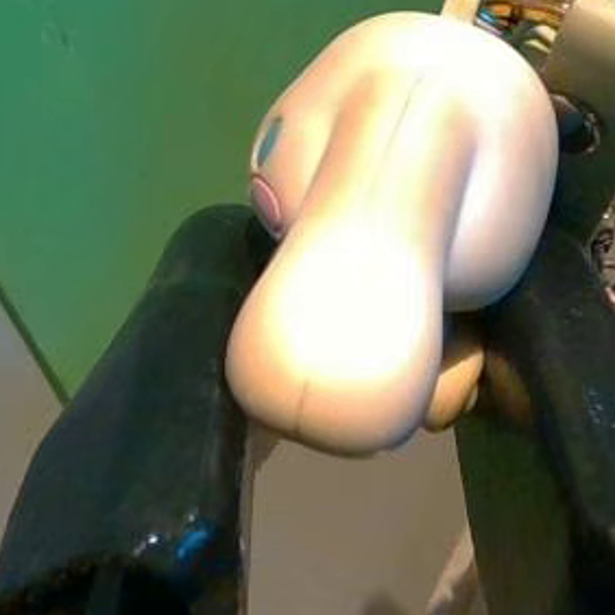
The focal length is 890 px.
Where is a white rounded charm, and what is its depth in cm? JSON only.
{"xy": [406, 155], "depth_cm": 7.0}
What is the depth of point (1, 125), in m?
0.233
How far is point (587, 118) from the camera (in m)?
0.090
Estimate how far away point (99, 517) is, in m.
0.062
